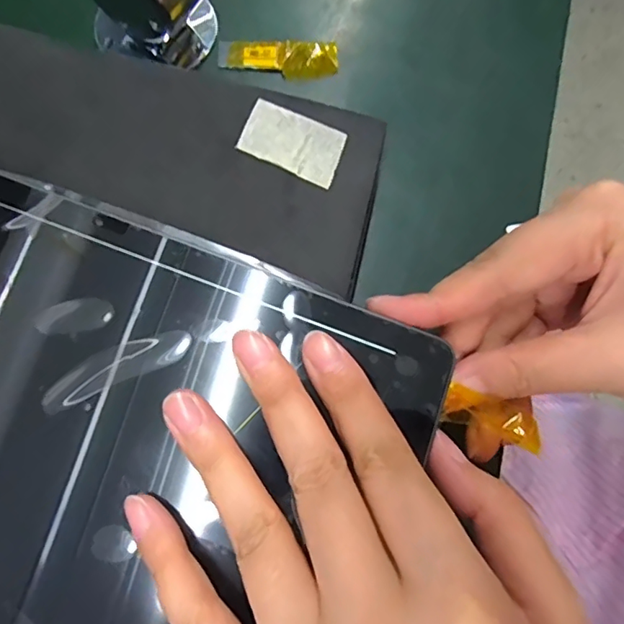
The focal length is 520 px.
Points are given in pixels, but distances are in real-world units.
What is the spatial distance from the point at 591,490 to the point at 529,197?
19.2cm

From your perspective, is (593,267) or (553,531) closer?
(593,267)

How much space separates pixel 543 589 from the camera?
13.9cm

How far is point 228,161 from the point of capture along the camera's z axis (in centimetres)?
19.1

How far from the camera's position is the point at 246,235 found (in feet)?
0.60

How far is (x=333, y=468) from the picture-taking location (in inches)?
5.49

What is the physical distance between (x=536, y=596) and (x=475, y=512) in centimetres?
2.5

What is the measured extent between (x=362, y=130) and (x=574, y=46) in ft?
3.95

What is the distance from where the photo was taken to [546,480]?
1.059ft

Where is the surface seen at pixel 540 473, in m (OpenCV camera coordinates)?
(0.144, 0.102, 0.326)

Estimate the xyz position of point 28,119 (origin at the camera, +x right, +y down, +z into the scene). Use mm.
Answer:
(-104, -70, 189)

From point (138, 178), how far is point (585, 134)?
3.777ft

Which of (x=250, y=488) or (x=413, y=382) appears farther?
(x=413, y=382)

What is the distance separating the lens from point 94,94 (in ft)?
0.63

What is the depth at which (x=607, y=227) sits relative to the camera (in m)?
0.16

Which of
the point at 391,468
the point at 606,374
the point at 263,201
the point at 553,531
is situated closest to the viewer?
the point at 391,468

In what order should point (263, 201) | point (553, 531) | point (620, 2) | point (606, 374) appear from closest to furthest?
point (606, 374) < point (263, 201) < point (553, 531) < point (620, 2)

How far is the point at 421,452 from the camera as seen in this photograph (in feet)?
0.53

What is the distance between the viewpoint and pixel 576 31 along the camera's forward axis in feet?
3.74

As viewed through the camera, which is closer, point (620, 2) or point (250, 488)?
point (250, 488)

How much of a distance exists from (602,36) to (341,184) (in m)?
1.26

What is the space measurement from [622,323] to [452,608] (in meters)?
0.10

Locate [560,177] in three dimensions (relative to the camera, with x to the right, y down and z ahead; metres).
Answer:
(0.502, -0.271, 1.044)
